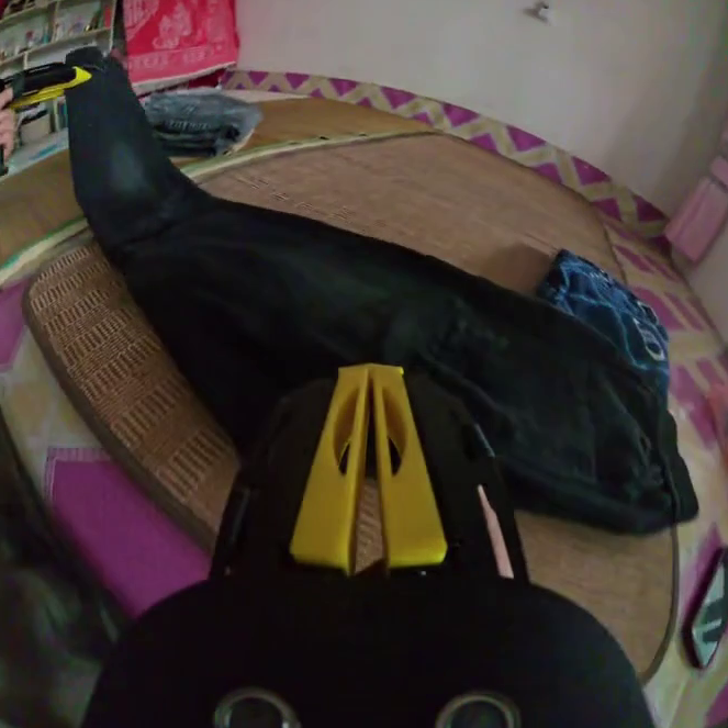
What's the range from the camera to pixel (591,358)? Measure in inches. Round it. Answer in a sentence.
From the viewpoint of this photo, pixel (591,358) is 15 inches away.

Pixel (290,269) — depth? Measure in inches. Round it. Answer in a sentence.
Measured from the camera, pixel (290,269) is 16 inches away.

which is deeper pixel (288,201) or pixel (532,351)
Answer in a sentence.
Of pixel (288,201) and pixel (532,351), the one farther from the camera is pixel (288,201).

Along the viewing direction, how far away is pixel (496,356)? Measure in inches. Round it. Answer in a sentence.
Pixel (496,356) appears at a camera distance of 14 inches.

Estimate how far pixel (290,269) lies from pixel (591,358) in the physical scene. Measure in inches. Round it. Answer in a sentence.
Between pixel (591,358) and pixel (290,269), the distance is 17 inches.

